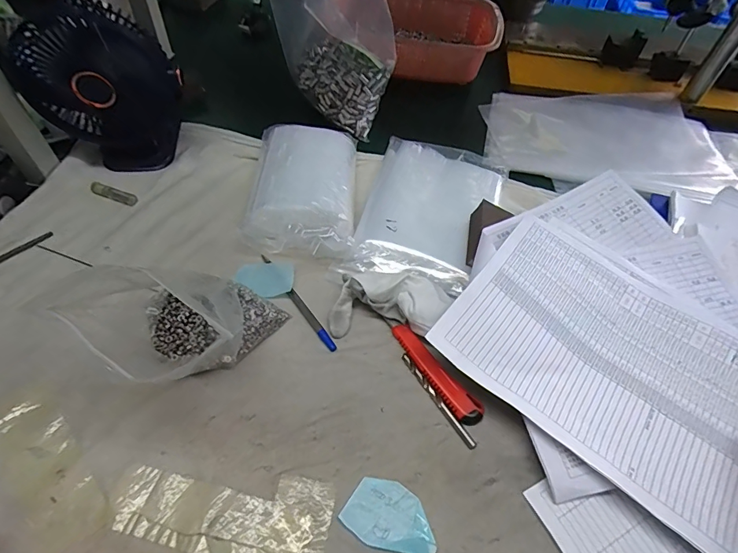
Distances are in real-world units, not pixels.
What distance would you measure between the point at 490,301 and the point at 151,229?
38.2 centimetres

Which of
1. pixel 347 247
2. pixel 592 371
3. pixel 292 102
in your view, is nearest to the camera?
pixel 592 371

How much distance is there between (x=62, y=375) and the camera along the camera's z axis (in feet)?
1.24

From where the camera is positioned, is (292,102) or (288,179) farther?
(292,102)

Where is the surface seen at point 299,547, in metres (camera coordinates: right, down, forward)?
(-0.051, 0.197, 0.312)

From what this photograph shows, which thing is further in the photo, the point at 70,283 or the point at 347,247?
the point at 347,247

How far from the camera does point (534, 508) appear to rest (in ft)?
1.11

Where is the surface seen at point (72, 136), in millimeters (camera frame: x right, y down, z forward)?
(-382, -180, 553)

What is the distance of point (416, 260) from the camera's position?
1.524 feet

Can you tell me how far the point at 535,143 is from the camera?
0.64 meters

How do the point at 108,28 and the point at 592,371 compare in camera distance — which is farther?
the point at 108,28

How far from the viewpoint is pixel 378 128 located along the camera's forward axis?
27.00 inches

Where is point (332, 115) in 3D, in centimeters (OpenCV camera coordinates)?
(-5.3, -23.2, 61.8)

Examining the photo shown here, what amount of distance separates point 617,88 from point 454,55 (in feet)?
0.95

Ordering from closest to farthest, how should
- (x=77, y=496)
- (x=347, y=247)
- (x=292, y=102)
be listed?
(x=77, y=496) < (x=347, y=247) < (x=292, y=102)

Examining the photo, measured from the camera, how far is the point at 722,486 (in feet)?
1.10

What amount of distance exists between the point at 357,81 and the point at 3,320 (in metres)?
0.50

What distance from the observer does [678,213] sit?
0.53 meters

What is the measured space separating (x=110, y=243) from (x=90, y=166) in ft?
0.44

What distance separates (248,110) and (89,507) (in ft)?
3.62

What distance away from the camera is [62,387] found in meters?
0.37

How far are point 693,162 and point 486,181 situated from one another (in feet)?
1.09

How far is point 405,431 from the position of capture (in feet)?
1.21
